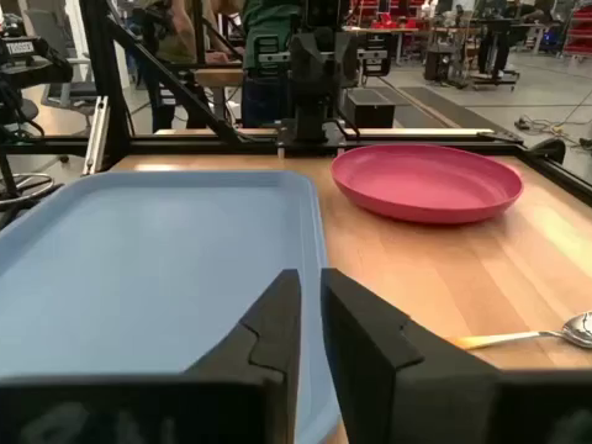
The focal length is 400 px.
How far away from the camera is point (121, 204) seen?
1.784ft

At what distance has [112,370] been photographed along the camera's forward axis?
1.002 ft

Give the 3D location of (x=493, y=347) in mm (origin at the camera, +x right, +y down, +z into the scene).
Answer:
(156, 99, 324)

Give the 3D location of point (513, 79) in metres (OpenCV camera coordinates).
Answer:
(2.515, -1.652, 4.750)

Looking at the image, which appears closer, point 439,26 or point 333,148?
point 333,148

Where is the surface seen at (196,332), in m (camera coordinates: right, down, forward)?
(-0.087, 0.096, 0.347)

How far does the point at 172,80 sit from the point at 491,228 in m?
0.571

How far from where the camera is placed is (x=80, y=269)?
0.407 meters

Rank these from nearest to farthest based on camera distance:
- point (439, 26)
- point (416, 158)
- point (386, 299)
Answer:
point (386, 299), point (416, 158), point (439, 26)

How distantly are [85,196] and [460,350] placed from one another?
59.2cm

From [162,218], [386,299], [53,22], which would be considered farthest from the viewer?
[53,22]

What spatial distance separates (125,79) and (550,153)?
0.782m

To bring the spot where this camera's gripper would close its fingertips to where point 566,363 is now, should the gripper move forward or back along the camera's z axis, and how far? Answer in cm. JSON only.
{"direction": "forward", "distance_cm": 20.4}

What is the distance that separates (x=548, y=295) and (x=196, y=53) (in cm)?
203.0

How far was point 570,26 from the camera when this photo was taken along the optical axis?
15.669ft

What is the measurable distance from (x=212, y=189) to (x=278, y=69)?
196 millimetres

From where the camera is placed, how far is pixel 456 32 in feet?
15.516

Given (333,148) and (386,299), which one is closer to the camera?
(386,299)

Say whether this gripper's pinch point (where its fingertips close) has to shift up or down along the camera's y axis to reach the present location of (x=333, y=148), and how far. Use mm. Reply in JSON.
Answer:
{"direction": "up", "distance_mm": 151}

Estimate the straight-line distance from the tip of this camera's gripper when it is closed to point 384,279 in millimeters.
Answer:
306

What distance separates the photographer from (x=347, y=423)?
0.287 feet

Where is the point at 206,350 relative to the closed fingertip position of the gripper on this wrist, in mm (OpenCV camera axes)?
(-79, 86, 215)

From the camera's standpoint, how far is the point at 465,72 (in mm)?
4879

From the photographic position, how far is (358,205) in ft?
1.799

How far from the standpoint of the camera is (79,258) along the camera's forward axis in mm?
425

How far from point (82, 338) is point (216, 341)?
11.5 centimetres

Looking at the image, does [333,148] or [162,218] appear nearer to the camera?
[162,218]
